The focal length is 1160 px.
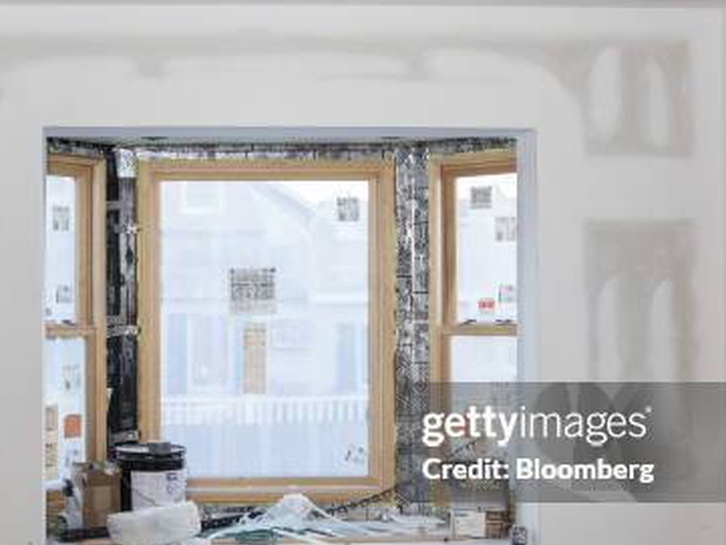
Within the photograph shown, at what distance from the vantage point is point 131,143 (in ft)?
18.9

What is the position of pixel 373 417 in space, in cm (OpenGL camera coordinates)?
(5, -74, -588)

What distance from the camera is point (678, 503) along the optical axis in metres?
4.70

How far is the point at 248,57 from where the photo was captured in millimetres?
4565

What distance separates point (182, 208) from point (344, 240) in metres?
0.85

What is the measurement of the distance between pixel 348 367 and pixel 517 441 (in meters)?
1.37

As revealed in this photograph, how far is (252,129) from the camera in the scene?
466 cm

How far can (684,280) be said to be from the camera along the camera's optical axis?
4755 mm

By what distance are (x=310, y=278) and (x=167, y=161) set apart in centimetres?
93

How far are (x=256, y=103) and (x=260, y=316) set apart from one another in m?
1.59

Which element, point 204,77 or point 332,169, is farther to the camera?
point 332,169

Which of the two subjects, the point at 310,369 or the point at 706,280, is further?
the point at 310,369

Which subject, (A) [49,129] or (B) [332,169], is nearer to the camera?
(A) [49,129]

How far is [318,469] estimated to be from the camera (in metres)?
5.85

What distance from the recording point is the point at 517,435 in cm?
476

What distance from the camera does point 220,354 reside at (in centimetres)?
585

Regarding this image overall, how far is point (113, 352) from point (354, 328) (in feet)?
4.02

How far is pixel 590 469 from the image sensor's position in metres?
4.71

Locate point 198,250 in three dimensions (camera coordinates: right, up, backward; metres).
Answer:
(-0.84, 0.11, -5.85)

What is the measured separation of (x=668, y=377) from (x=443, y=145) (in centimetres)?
176

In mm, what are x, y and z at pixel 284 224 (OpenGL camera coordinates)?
(-400, 246, -5898)
